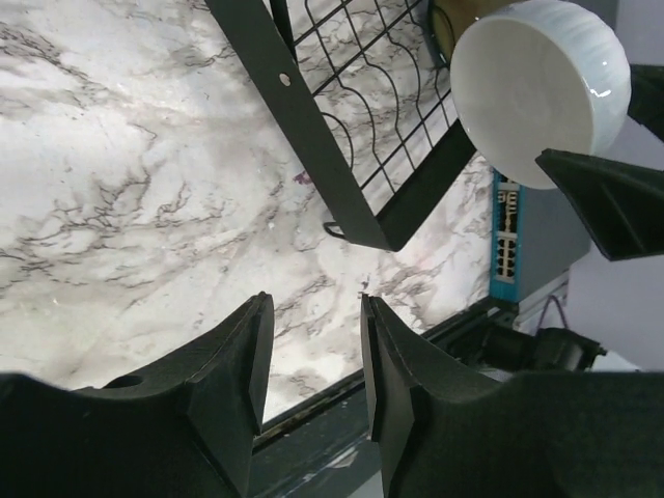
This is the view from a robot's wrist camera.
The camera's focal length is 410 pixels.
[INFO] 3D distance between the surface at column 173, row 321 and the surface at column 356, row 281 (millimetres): 183
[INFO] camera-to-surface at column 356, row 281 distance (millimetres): 410
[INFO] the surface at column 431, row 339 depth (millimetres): 513
